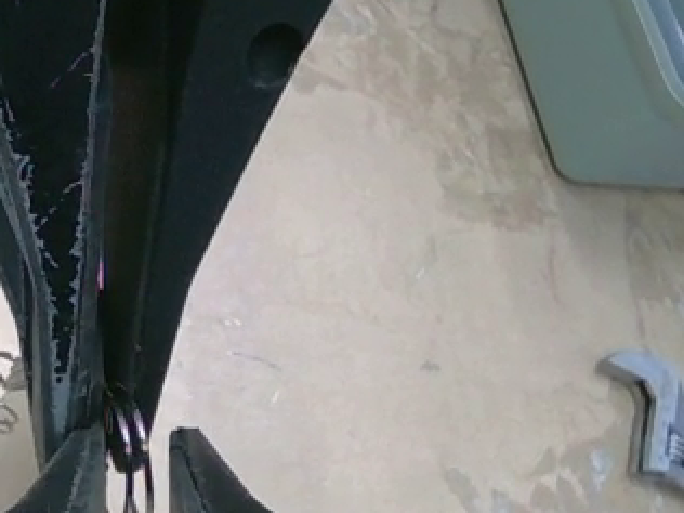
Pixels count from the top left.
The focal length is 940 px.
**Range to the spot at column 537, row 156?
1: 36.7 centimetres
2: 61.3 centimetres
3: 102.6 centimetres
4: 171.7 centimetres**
2: 61.3 centimetres

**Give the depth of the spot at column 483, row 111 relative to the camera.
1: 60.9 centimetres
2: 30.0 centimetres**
1: 60.9 centimetres

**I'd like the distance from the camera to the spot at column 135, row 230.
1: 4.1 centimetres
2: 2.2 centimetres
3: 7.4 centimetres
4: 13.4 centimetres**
4: 13.4 centimetres

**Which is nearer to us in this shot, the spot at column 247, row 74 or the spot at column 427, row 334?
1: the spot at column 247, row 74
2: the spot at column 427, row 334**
1: the spot at column 247, row 74

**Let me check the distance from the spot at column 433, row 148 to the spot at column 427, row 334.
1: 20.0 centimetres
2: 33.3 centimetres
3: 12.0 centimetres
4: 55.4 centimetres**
3: 12.0 centimetres

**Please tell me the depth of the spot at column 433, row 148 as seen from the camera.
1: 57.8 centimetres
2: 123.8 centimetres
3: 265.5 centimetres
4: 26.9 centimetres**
1: 57.8 centimetres

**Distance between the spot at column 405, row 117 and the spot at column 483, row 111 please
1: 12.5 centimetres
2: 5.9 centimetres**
2: 5.9 centimetres

